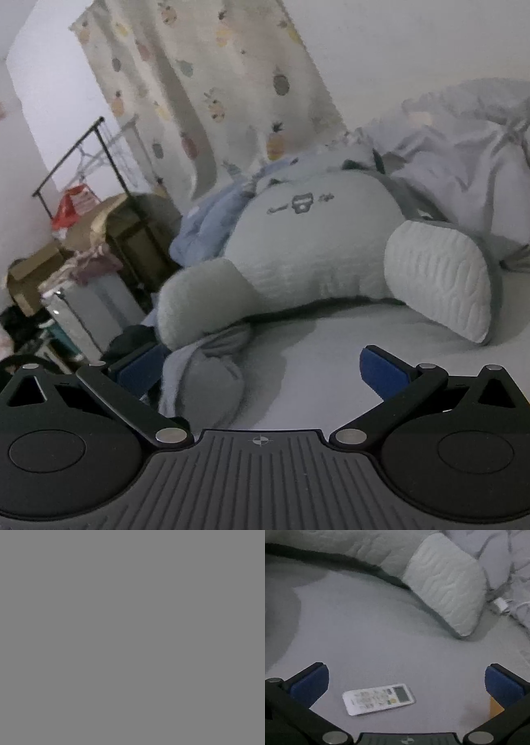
the point at (462, 641) distance from viewpoint: 64 cm
further back: the bed at (368, 633) or the point at (527, 712): the bed at (368, 633)
the point at (420, 603) depth: 68 cm
sensor-to-point at (297, 658) distance: 43 cm
d(the point at (462, 641), the bed at (368, 633)): 26 cm
the point at (426, 711) z distance from camera: 47 cm
